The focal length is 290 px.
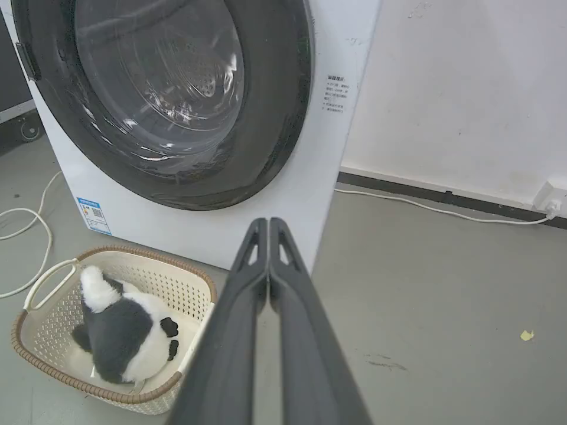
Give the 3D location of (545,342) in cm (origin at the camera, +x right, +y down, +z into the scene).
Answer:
(58.9, 29.2, 67.1)

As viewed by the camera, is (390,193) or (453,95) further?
(390,193)

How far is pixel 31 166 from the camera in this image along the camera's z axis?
100.5 centimetres

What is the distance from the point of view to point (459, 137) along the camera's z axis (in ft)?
2.977

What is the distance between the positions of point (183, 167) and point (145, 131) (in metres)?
0.129

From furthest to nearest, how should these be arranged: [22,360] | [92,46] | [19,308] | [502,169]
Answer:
[502,169], [19,308], [22,360], [92,46]

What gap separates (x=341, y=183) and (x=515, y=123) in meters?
0.527

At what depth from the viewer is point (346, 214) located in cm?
96.4

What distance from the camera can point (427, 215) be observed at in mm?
994

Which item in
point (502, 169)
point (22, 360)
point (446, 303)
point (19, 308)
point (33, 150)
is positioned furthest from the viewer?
point (33, 150)

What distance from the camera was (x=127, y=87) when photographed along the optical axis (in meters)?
0.513

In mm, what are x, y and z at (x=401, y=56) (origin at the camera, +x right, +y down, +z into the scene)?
(323, -429, 812)

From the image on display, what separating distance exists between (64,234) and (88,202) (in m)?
0.186

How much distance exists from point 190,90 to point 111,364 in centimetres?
47.1

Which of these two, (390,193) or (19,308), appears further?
(390,193)

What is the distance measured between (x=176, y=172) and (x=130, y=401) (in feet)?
1.133

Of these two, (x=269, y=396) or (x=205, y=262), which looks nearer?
(x=269, y=396)

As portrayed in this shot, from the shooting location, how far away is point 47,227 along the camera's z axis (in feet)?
2.531

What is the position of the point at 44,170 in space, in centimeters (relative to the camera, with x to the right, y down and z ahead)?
(-88.2, -15.5, 99.4)

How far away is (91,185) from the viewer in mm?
630

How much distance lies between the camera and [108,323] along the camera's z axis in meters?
0.469

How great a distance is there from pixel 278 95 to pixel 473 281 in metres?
0.737

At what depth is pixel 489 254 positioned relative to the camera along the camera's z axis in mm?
876
